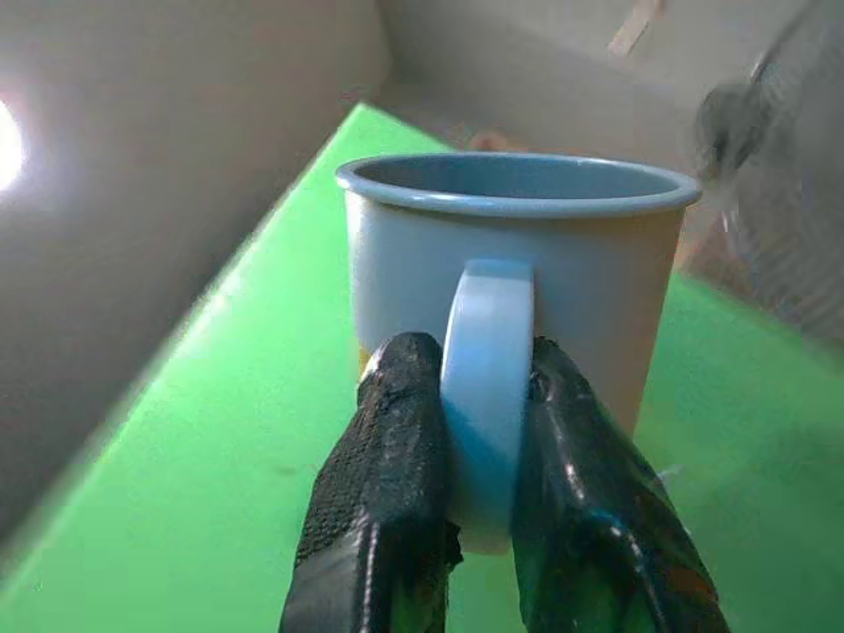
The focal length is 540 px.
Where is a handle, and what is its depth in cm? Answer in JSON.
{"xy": [488, 352], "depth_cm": 7.5}
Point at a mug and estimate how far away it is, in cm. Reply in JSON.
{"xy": [484, 251], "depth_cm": 9.5}
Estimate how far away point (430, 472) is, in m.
0.061
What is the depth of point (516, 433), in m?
0.072
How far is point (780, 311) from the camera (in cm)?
42.8
